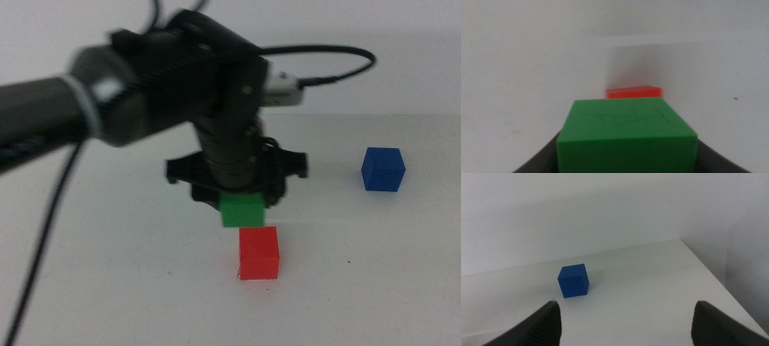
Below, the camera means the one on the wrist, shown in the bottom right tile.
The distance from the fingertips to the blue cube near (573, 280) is 34 centimeters.
